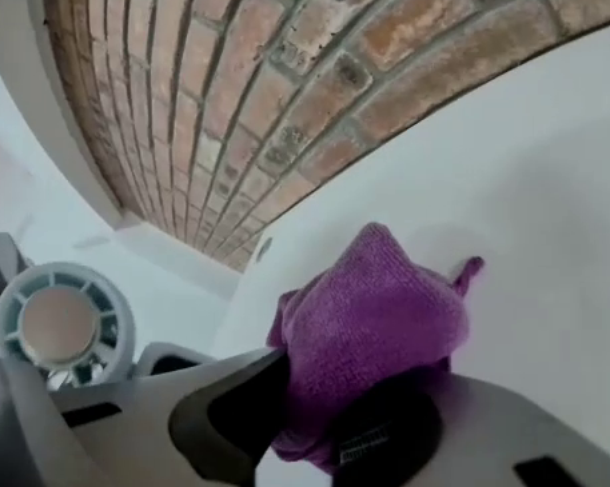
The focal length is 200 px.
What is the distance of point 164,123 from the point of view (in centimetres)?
32.4

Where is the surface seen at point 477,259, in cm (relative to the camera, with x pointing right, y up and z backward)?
(10.0, -0.9, -9.5)

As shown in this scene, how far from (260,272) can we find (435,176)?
351mm

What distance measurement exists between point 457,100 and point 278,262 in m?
0.343

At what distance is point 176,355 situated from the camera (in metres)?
0.079

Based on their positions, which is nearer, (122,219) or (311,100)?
(311,100)

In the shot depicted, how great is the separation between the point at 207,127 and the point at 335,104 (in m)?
0.231

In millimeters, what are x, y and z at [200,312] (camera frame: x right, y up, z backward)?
(-646, -427, -1128)

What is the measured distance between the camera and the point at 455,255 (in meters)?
0.109

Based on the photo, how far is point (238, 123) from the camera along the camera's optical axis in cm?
28.5

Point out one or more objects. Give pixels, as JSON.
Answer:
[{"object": "bunched purple cloth", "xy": [370, 315]}, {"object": "small white fan", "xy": [58, 324]}]

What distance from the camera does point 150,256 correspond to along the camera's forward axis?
3.434 ft

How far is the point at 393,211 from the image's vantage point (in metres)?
0.175

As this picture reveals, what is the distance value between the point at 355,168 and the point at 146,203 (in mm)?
952

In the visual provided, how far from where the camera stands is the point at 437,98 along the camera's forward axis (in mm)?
161

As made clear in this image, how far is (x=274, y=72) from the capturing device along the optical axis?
19.9 cm

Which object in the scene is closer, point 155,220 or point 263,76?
point 263,76
